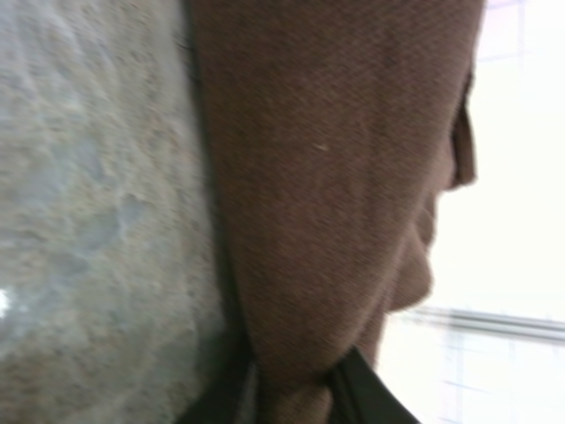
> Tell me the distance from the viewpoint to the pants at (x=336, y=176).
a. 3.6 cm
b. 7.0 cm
b
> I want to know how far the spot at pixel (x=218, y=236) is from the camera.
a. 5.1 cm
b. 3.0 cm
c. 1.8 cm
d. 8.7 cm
d
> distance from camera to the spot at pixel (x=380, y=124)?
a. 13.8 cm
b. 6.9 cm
b
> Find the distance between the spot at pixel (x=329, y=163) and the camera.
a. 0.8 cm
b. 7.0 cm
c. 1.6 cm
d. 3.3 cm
b
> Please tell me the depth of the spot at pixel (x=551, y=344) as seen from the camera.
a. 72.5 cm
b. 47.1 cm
a
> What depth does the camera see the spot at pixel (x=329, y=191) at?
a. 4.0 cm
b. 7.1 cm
b
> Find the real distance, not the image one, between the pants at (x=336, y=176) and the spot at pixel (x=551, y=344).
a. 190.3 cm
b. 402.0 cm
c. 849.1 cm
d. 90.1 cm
d
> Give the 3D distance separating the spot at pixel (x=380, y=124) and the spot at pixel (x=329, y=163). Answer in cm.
1.3 cm
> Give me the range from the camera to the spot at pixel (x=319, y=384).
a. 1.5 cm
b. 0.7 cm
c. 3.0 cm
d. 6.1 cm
d
